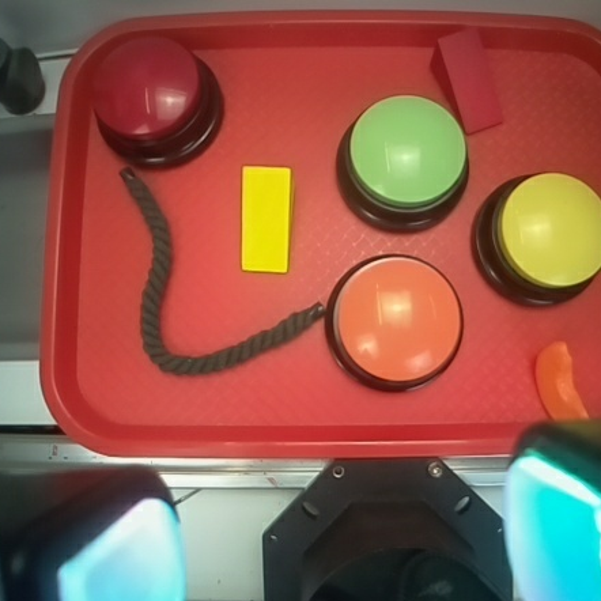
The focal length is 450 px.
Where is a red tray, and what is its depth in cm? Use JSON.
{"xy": [343, 415], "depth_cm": 28.9}
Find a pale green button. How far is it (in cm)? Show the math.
Position in the image: (404, 152)
Edge pixels: (350, 150), (465, 150)
Apparent size = 465 − 350 = 115 px
True size ≈ 7.1 cm
Distance = focal length × true size ÷ apparent size = 450 × 7.1 ÷ 115 = 27.8 cm
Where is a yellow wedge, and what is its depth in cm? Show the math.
Position in the image: (267, 216)
Edge pixels: (266, 166), (266, 272)
Apparent size = 272 − 166 = 106 px
True size ≈ 6.6 cm
Distance = focal length × true size ÷ apparent size = 450 × 6.6 ÷ 106 = 28.0 cm
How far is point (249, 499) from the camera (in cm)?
28.5
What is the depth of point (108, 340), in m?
0.29
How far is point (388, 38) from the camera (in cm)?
30.6
